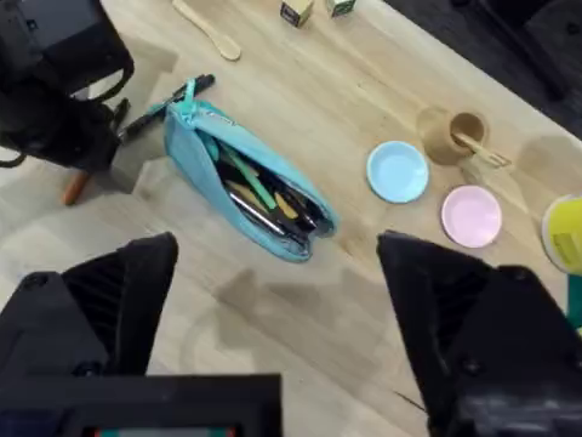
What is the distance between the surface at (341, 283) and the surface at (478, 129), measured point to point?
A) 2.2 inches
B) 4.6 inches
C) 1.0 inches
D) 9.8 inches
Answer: D) 9.8 inches
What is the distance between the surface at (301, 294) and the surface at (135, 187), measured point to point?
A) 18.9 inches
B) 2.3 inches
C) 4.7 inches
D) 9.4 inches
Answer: D) 9.4 inches
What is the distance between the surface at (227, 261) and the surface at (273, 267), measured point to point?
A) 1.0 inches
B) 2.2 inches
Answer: B) 2.2 inches
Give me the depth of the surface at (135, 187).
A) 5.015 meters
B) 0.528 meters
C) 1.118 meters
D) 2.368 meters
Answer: B) 0.528 meters
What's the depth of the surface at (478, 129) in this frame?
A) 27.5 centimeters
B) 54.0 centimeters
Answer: B) 54.0 centimeters
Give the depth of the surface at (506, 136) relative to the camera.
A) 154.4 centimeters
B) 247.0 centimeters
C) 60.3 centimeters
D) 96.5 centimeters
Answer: C) 60.3 centimeters
